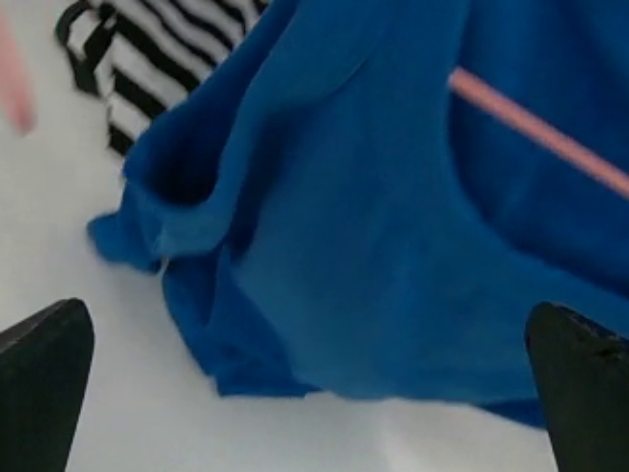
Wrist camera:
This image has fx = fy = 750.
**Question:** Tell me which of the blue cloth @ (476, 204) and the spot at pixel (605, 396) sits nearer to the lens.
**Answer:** spot at pixel (605, 396)

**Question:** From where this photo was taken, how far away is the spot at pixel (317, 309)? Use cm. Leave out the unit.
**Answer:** 32.7

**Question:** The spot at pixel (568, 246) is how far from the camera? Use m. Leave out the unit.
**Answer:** 0.249

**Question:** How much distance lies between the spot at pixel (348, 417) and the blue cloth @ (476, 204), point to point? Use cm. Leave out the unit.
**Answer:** 34.9

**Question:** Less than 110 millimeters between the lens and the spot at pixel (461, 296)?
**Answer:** Nope.

